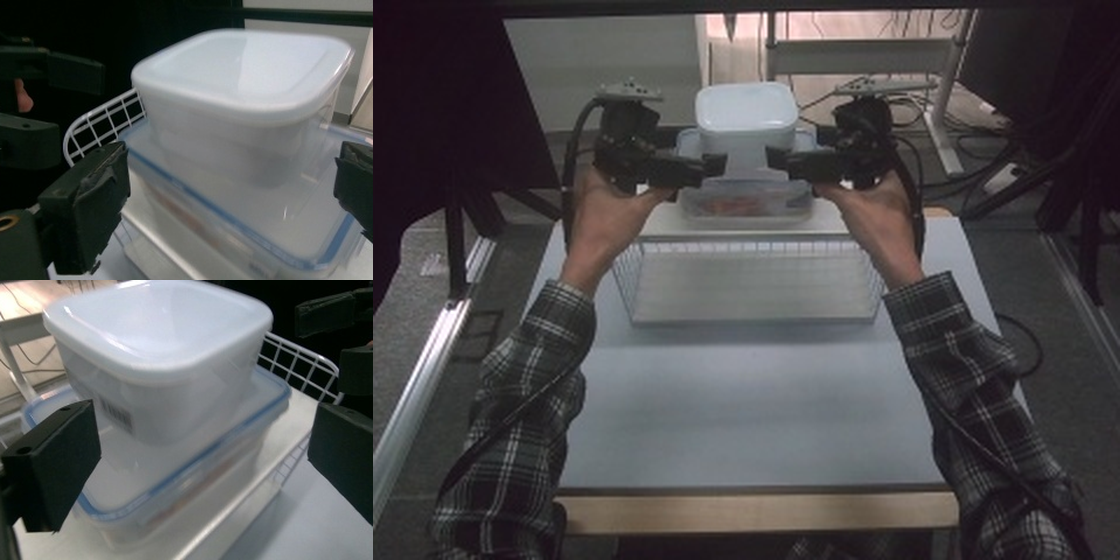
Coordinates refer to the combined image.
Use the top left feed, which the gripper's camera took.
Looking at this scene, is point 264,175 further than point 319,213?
Yes

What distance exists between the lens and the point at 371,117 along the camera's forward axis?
59.71 inches

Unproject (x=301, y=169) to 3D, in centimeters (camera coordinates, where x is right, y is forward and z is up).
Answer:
(7.7, 16.3, -2.0)

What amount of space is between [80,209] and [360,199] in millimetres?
85

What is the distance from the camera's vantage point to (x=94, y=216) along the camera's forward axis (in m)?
0.076

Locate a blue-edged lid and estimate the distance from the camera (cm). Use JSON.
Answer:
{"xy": [243, 228], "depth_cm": 13.9}

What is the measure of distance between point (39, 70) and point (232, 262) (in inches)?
7.63

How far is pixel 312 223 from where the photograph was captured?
133mm

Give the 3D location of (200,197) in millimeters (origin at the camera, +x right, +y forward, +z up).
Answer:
(10, 161, -37)

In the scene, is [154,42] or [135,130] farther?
[154,42]

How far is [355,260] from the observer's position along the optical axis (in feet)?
1.142

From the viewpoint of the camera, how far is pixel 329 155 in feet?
0.557

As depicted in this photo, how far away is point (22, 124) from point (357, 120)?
1.824m

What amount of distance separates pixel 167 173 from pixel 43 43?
0.980m

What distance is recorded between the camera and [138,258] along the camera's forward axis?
414 mm

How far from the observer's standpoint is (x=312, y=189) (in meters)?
0.149

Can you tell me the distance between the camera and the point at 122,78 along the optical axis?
1236 millimetres

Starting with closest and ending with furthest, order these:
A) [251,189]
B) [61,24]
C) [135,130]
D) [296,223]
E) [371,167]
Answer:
1. [371,167]
2. [296,223]
3. [251,189]
4. [135,130]
5. [61,24]
